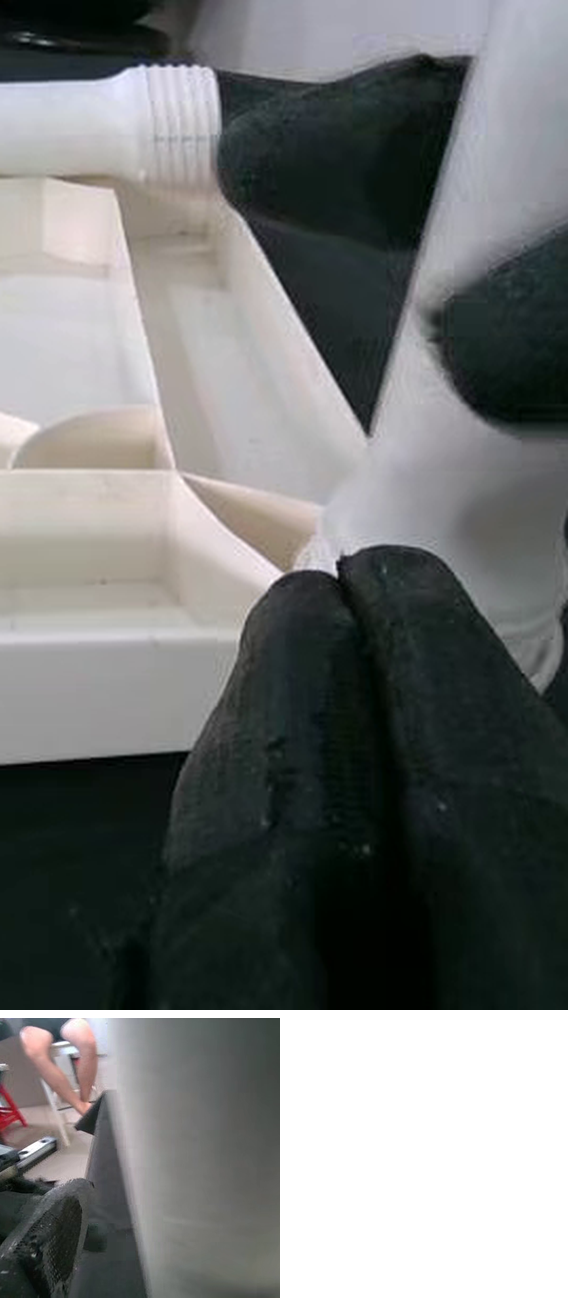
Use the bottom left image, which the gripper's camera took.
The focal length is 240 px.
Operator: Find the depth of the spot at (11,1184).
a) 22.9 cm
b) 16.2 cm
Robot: b
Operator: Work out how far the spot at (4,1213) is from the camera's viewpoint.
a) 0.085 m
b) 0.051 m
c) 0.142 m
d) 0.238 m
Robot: c
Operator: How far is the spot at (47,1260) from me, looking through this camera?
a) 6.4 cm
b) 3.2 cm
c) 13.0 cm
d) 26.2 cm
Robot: a
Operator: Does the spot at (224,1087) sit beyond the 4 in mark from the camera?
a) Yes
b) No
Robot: b
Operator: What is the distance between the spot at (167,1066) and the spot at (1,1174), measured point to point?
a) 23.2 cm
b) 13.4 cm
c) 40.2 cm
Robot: b
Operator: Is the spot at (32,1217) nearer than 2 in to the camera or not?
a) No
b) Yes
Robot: a
